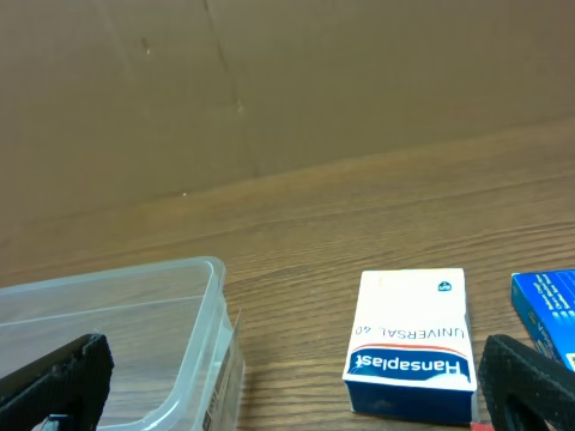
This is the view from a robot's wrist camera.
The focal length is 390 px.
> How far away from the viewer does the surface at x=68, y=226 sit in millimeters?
652 millimetres
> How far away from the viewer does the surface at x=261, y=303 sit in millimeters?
379 millimetres
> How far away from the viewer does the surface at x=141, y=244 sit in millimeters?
538 millimetres
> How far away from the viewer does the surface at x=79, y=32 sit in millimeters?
535 millimetres
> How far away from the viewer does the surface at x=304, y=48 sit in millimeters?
538 millimetres
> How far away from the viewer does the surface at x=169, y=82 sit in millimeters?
567 millimetres
